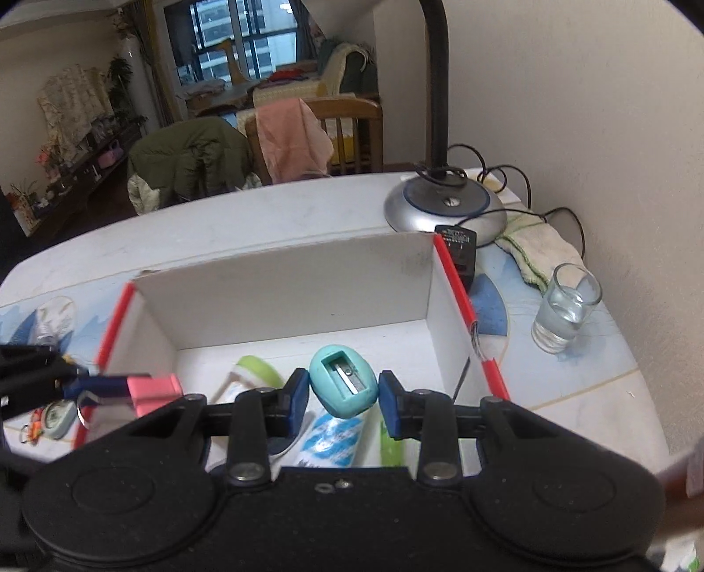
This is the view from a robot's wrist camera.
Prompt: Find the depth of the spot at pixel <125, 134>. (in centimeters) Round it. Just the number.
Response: 310

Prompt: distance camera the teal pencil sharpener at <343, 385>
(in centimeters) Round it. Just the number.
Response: 14

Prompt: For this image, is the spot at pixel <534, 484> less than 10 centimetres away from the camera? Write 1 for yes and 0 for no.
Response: 1

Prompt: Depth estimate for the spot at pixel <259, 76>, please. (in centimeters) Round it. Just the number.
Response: 370

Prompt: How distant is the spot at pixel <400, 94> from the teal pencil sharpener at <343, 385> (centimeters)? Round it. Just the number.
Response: 203

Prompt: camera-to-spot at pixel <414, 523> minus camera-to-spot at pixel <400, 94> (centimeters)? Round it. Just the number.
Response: -164

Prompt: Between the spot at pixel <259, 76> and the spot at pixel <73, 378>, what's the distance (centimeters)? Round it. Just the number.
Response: 489

